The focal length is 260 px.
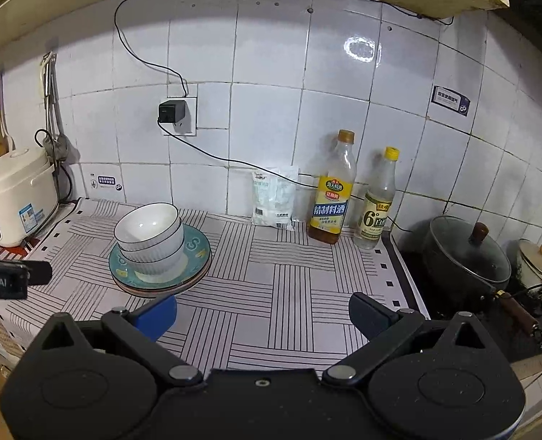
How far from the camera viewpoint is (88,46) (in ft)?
1.483

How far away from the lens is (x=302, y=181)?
0.651 m

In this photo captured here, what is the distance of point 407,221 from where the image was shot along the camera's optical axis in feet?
2.270

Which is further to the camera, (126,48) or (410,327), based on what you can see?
(126,48)

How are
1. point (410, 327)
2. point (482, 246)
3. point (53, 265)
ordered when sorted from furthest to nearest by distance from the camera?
1. point (482, 246)
2. point (53, 265)
3. point (410, 327)

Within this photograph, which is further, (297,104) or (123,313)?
(297,104)

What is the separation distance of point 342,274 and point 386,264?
0.432 feet

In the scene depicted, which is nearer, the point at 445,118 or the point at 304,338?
the point at 304,338

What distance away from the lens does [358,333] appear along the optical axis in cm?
41.9

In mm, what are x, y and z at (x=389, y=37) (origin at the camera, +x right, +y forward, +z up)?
(262, 447, 405)

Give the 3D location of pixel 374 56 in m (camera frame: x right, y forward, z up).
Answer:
(0.228, 0.475, 0.362)

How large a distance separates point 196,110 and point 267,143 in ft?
0.603

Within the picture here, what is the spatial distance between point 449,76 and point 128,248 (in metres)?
0.773

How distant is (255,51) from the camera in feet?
1.604

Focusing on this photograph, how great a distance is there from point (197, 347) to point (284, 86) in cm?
53.4

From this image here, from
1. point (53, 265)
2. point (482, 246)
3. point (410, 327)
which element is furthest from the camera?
point (482, 246)

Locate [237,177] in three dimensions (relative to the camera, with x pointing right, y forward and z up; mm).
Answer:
(-82, 652, 106)

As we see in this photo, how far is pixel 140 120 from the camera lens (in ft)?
1.885

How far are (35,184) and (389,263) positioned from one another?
0.922 m

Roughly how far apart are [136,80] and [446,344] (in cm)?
69.8

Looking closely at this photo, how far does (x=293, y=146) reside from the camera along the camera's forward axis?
23.77 inches

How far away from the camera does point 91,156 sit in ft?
2.045

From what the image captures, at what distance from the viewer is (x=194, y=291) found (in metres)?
0.466
